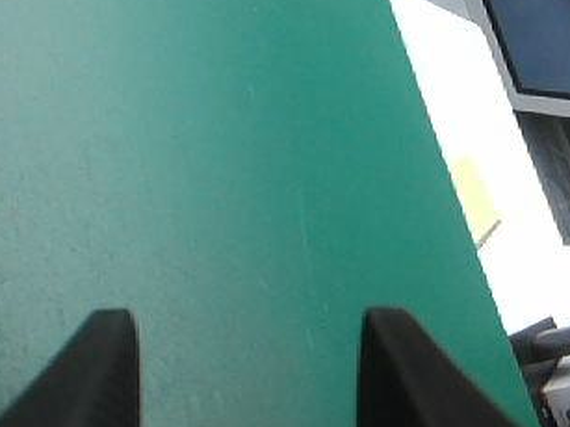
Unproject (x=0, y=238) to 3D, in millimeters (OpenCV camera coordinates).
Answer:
(-133, 12, 428)

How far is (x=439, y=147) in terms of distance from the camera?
0.951 meters

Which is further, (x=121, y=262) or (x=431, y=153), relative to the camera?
(x=431, y=153)

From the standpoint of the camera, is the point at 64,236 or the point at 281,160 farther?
the point at 281,160

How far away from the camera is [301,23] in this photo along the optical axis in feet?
2.548

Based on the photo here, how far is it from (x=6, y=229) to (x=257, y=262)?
0.667 ft

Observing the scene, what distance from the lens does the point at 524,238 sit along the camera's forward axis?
1.715 metres

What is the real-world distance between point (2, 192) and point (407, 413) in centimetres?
37.5

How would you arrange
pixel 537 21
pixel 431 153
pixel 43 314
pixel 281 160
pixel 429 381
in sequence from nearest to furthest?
pixel 429 381 → pixel 43 314 → pixel 281 160 → pixel 431 153 → pixel 537 21

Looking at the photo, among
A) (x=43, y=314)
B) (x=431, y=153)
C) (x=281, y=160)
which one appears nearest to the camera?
(x=43, y=314)

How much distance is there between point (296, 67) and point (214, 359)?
11.65 inches

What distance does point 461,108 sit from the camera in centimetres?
170.6

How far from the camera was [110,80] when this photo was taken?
534 mm

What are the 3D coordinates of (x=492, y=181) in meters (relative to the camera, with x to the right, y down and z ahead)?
(0.377, -0.061, 1.689)

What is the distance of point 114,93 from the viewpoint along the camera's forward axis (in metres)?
0.534

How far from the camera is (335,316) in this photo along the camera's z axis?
25.94 inches

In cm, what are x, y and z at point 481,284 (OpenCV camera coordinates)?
(19.2, 6.9, 91.7)

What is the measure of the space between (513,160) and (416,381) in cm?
180.6

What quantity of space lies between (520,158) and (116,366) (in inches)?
73.16

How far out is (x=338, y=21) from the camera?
847 millimetres

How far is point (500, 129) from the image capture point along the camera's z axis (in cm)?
185.4

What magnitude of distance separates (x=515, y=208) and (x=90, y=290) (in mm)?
1380

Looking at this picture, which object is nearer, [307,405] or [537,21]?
[307,405]
